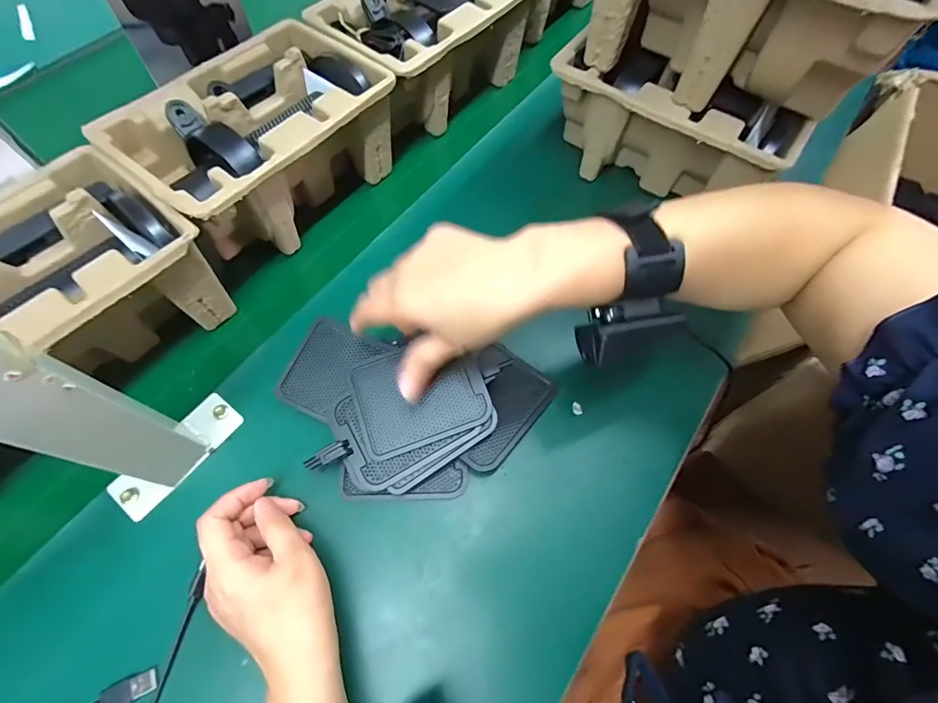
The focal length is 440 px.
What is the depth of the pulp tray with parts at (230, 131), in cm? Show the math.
Endpoints: (161, 197), (394, 74)
Physical size ≈ 25.5 cm
Apparent size = sqrt((394 - 161)^2 + (197 - 74)^2) = 263 px
Depth = focal length * physical size / apparent size = 440 * 25.5 / 263 = 42.7 cm
